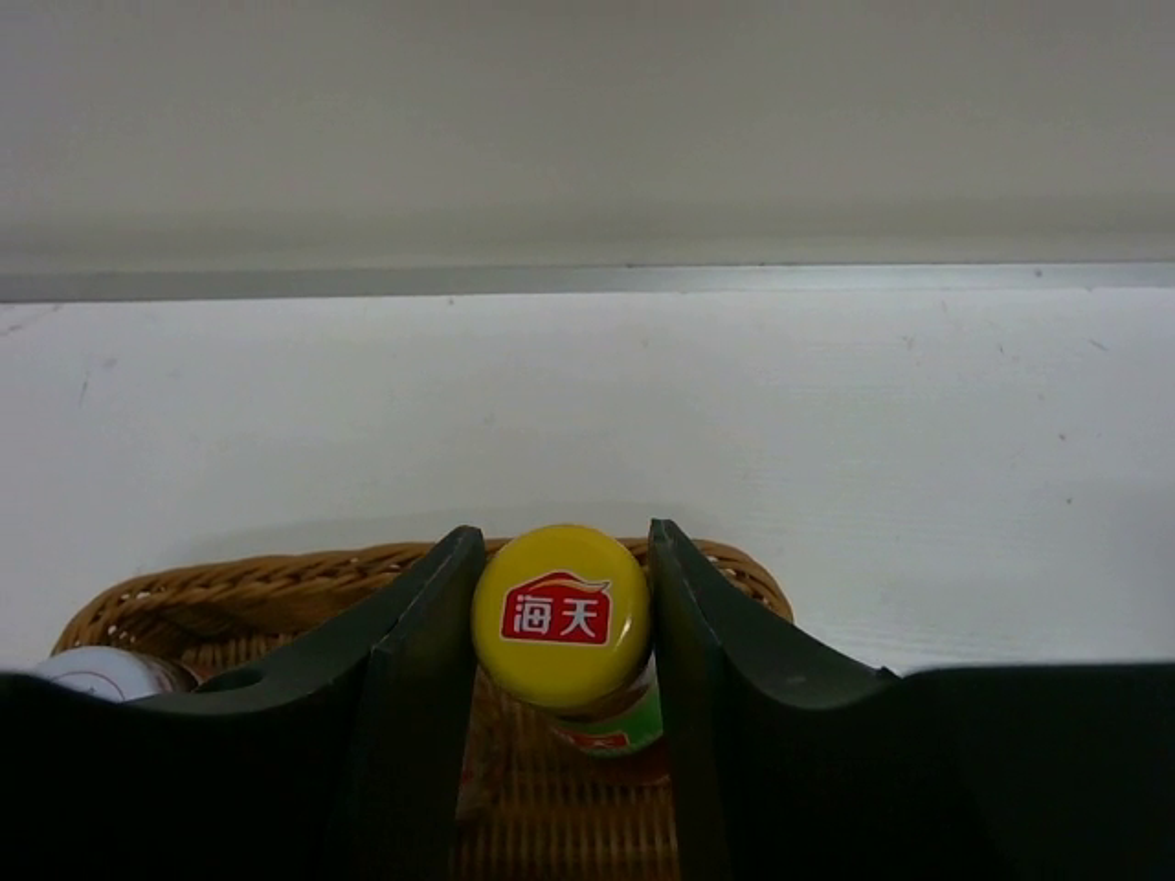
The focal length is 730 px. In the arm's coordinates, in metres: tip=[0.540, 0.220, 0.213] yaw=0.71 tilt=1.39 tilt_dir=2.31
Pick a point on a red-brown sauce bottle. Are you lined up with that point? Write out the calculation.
Red-brown sauce bottle: pixel (560, 626)
Where the gripper would land if lowered vertically: (644, 701)
Offset right in the image ~ 0.004 m
Offset up in the image ~ -0.025 m (measured parallel to the ground, though from here the point appears above the landing spot)
Image right, in the arm's axes = (cos(yaw), sin(yaw)) = (cos(0.71), sin(0.71)) = (0.758, 0.652)
Image up, in the arm's axes = (-sin(yaw), cos(yaw)) = (-0.652, 0.758)
Move = offset right * image right + offset up * image up = 0.004 * (0.758, 0.652) + (-0.025) * (-0.652, 0.758) = (0.019, -0.016) m
Goal = tip + move = (0.540, 0.220) + (0.019, -0.016) = (0.559, 0.204) m
Length of the move = sqrt(0.019**2 + (-0.016)**2) = 0.025 m
Lined up (within 0.02 m)? 0.025 >= 0.02, so no
